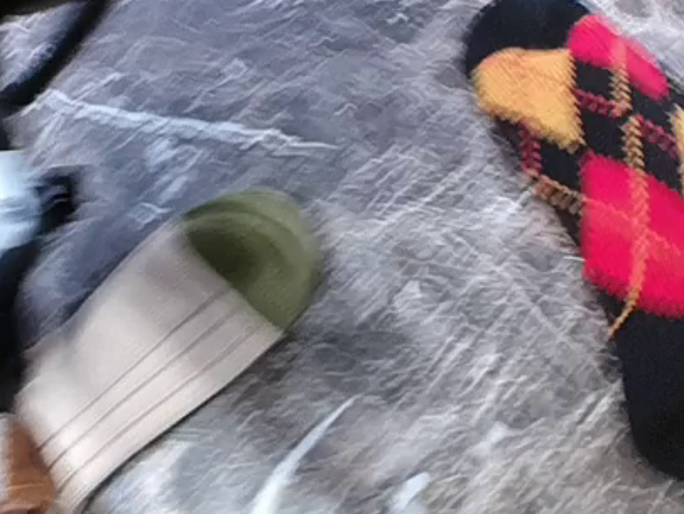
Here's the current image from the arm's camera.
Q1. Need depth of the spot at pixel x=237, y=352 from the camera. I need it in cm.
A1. 18.3 cm

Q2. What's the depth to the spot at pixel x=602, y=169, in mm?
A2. 160 mm

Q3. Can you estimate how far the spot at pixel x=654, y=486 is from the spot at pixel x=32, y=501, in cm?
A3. 17.9 cm

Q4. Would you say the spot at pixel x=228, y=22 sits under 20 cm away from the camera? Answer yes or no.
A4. no

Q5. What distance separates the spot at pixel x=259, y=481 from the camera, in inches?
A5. 6.2 in

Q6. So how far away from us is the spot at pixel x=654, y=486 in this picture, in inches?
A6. 4.8 in

